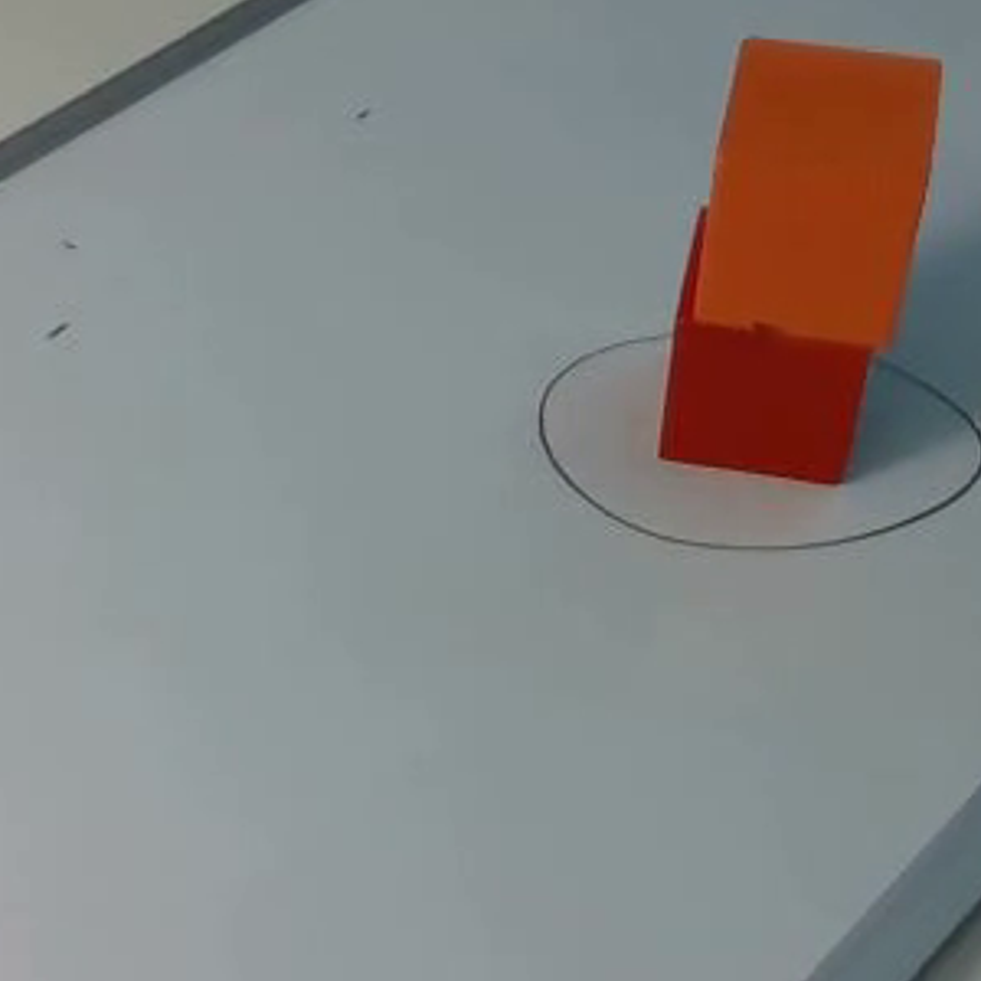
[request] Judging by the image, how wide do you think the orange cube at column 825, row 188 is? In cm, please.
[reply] I'd say 5.1 centimetres.
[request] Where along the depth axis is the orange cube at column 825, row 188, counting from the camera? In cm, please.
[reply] It's roughly 46.7 centimetres from the lens.
